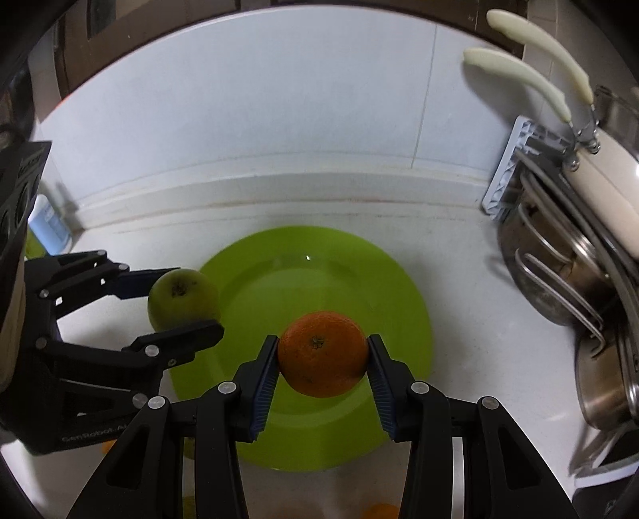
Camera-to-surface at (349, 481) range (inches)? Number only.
5.2
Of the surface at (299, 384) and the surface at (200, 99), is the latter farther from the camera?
yes
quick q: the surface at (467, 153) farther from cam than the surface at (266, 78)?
yes
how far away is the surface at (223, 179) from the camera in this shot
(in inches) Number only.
11.0
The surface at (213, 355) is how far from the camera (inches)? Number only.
7.2
